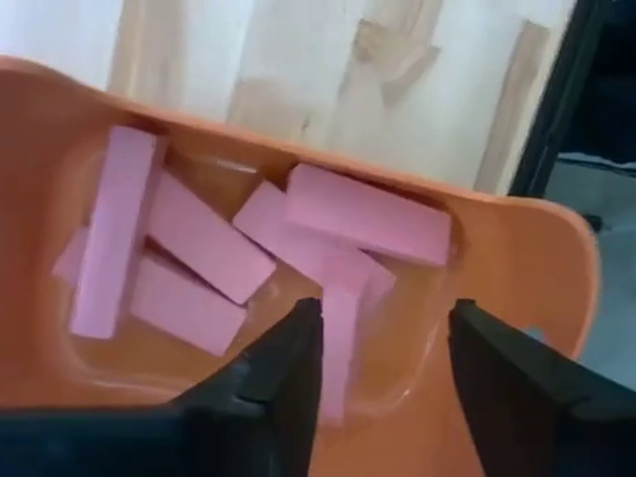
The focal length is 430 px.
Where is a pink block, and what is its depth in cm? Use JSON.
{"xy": [375, 220], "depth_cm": 17.6}
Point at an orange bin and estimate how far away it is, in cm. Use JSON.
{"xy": [16, 123], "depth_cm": 12.4}
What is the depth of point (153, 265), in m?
0.172
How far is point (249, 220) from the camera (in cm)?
17.6
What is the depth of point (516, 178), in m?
0.217
